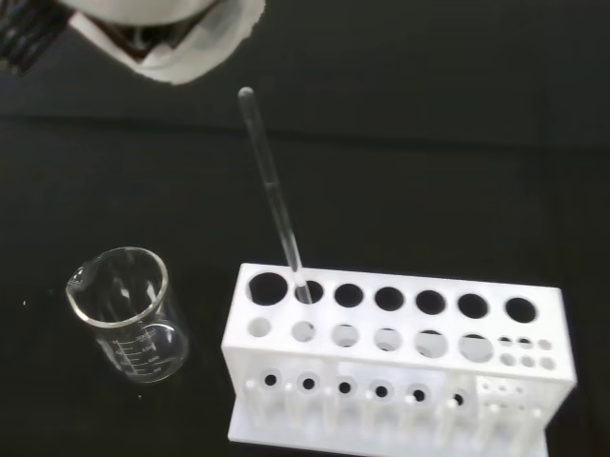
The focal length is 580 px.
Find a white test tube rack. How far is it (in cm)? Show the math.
Pixel: (400, 366)
Opposite edges: (223, 352), (575, 381)
Span in the image = √((575 - 223)² + (381 - 352)²) = 353 px
Actual span ≈ 22.2 cm
Depth = focal length · actual span / span in the image = 580 · 22.2 / 353 = 36.5 cm
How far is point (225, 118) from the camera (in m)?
0.674
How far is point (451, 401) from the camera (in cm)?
39.2
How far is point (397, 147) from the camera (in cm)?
62.6
